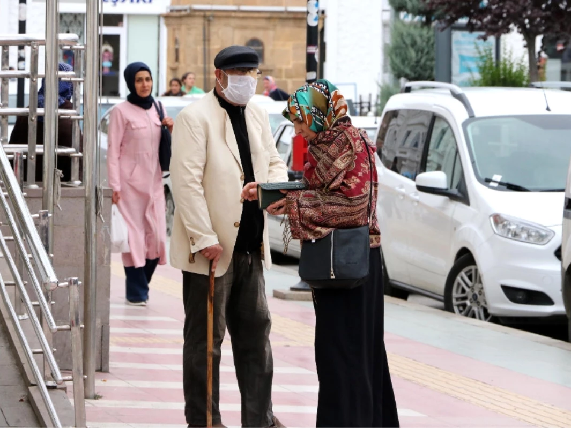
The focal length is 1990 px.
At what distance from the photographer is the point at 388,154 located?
63.1ft

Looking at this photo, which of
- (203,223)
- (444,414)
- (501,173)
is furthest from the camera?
(501,173)

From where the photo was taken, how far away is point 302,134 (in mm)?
8715

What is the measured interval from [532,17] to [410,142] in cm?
1409

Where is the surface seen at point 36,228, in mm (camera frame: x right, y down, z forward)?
(-1305, 76, 10473)

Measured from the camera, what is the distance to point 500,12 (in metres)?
32.4

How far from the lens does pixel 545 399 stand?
11.9m

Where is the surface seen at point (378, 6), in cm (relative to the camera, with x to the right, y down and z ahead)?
(289, -645, 6187)

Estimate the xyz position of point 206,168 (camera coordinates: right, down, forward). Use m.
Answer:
(-0.38, -0.22, 9.57)

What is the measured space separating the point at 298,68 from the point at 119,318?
4067 centimetres

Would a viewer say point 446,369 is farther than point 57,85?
Yes

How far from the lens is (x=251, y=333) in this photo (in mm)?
9739

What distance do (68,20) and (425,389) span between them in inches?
1732

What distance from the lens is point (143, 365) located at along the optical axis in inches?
499

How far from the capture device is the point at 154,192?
16.1m

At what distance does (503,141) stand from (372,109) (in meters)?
36.5

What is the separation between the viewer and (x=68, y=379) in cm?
894

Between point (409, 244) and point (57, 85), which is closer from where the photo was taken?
point (57, 85)

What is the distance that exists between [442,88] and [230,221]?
10.1 meters

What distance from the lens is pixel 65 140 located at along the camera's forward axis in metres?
13.6

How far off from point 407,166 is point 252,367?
8986 millimetres

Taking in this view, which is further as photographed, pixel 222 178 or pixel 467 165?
pixel 467 165

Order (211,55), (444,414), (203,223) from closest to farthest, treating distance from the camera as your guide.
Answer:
(203,223)
(444,414)
(211,55)
